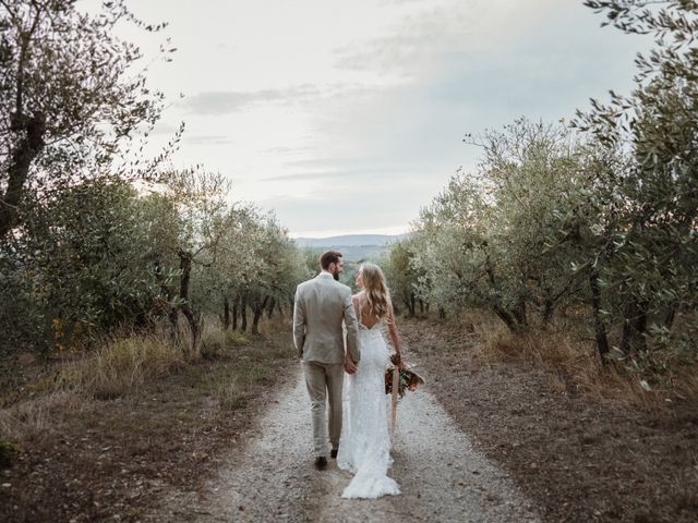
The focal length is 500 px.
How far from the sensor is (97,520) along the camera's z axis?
18.8 feet

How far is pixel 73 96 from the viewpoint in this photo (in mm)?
7004

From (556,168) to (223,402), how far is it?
1037 cm

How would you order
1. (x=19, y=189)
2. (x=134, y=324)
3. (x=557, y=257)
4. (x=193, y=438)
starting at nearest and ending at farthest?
(x=19, y=189)
(x=193, y=438)
(x=557, y=257)
(x=134, y=324)

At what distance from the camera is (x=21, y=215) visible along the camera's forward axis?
6039mm

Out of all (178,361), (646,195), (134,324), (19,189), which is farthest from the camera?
(134,324)

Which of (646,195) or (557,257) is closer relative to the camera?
(646,195)

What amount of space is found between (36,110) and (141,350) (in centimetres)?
1016

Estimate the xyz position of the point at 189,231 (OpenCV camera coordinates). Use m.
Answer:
(-5.84, -1.10, 18.39)

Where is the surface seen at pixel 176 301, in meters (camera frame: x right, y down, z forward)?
(-2.57, 0.59, 7.47)

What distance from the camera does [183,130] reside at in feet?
30.9

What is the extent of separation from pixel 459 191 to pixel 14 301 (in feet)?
63.9

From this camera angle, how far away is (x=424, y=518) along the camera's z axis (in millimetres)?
5793

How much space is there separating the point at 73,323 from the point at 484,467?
6.94m

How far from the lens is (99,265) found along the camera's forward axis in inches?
264

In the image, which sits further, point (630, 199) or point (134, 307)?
point (134, 307)

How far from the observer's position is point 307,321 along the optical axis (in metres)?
7.77

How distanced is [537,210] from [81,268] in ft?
35.6

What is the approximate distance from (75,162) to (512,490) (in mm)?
7522

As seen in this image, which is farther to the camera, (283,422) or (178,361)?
(178,361)

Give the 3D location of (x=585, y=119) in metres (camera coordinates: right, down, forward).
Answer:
(3.51, -2.12, 7.48)

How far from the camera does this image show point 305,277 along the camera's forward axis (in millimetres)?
43438

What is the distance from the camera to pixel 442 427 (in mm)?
9773
